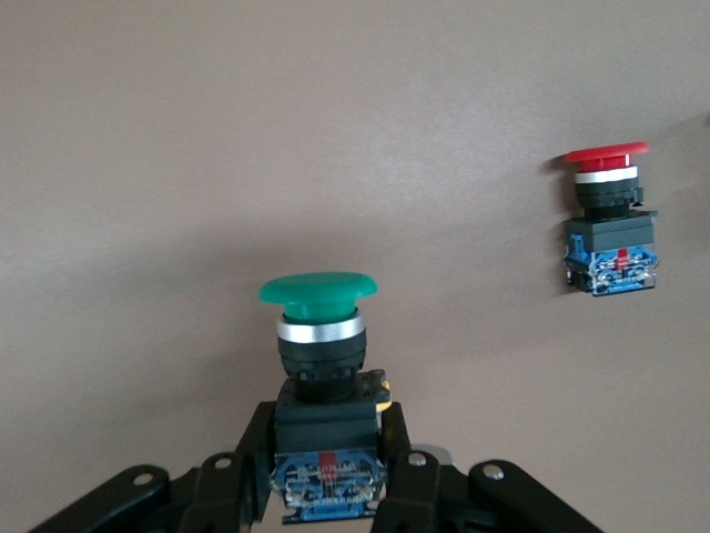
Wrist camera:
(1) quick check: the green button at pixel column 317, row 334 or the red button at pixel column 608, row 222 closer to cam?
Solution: the green button
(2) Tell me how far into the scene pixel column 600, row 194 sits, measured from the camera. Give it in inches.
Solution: around 8.6 inches
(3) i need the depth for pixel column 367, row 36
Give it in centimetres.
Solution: around 22.9 centimetres
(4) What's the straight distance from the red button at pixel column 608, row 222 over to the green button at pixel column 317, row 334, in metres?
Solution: around 0.170 metres
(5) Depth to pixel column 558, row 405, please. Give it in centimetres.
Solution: around 26.1 centimetres
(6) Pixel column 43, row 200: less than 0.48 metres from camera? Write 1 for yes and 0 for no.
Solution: 1
